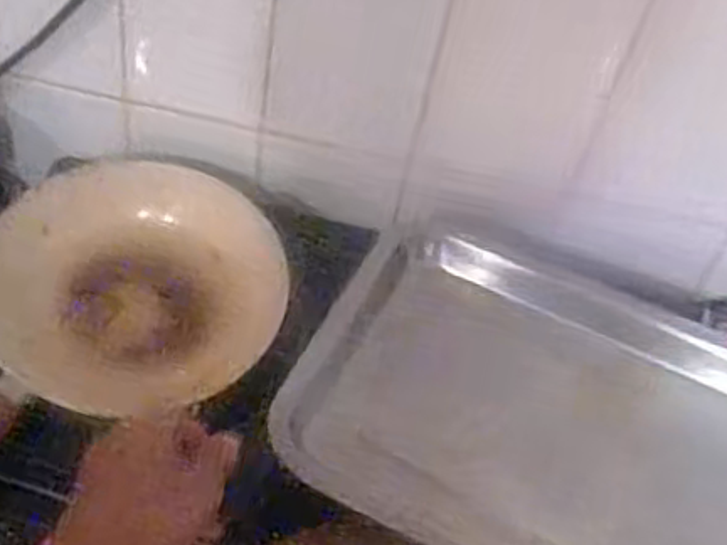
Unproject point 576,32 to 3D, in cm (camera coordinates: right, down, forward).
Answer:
(11.5, -13.8, 64.3)

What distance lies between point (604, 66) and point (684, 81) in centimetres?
4.3

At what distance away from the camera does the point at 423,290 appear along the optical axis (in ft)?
2.19

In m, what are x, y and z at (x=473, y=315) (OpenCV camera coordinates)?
(0.062, 0.027, 0.671)

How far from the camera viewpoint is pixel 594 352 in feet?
2.21

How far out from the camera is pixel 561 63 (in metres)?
0.66

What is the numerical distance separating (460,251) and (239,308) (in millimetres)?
145

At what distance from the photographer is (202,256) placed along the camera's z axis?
70.2 centimetres

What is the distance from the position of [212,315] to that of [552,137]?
0.799 feet

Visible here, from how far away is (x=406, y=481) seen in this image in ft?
2.03

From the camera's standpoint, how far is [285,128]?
72.6 cm

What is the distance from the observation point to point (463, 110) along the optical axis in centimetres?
69.3

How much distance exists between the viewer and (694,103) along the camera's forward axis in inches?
25.93

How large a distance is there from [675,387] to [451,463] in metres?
0.14

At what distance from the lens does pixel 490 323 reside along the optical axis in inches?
26.43

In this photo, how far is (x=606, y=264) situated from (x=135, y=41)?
35.8cm

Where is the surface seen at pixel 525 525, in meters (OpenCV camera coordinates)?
(0.086, 0.144, 0.620)
